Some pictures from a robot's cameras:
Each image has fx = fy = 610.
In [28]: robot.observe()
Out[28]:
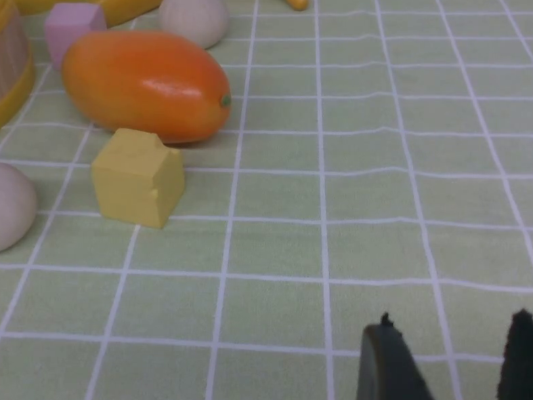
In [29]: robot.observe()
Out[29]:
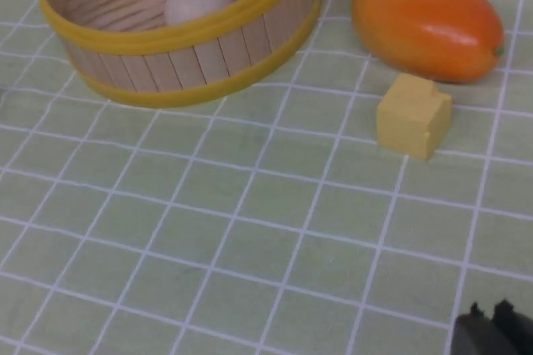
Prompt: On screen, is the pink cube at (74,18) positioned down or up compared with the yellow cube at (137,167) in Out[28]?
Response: Up

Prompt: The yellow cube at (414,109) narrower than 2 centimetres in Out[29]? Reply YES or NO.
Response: NO

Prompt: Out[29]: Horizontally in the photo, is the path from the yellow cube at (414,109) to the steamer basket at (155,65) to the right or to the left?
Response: Left

